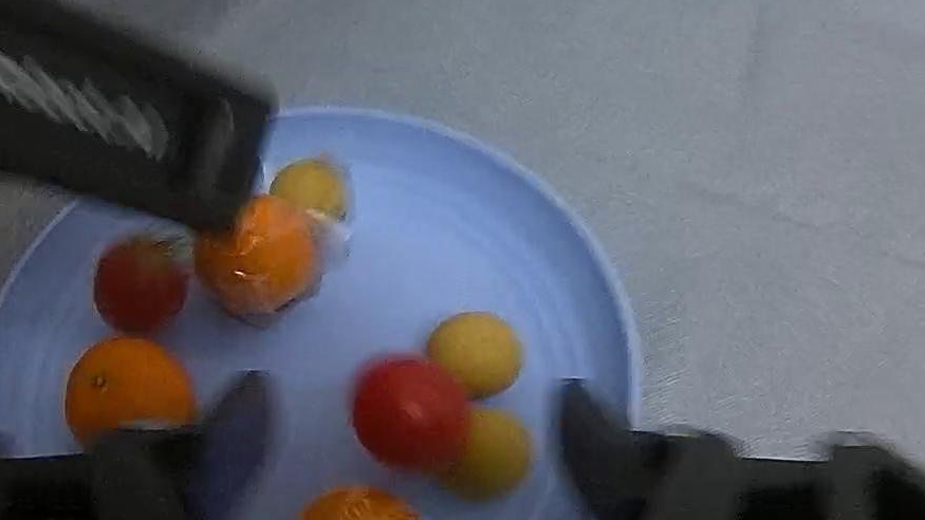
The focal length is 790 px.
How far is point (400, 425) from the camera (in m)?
0.193
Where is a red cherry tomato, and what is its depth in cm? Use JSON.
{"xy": [407, 405], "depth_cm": 19.4}
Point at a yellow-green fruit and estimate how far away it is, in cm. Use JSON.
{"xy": [477, 348], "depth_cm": 22.5}
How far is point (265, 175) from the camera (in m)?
0.283
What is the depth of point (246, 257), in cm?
23.8
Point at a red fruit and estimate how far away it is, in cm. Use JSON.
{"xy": [143, 272], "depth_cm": 23.2}
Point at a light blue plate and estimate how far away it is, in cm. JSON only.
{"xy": [454, 228], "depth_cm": 26.9}
